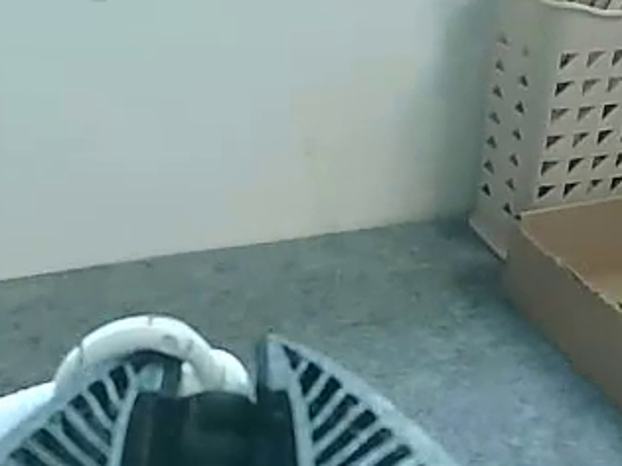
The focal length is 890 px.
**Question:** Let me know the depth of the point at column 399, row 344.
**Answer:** 581 mm.

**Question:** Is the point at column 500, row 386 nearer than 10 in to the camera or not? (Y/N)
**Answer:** N.

